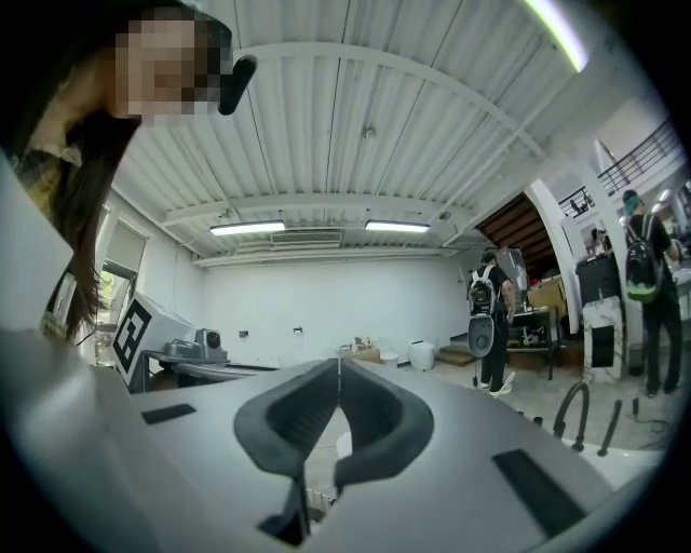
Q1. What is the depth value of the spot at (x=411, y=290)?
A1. 362.6 cm

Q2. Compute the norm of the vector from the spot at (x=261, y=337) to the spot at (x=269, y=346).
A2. 22.7 cm

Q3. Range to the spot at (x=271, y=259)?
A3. 303.0 cm

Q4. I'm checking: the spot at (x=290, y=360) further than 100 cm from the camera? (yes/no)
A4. yes

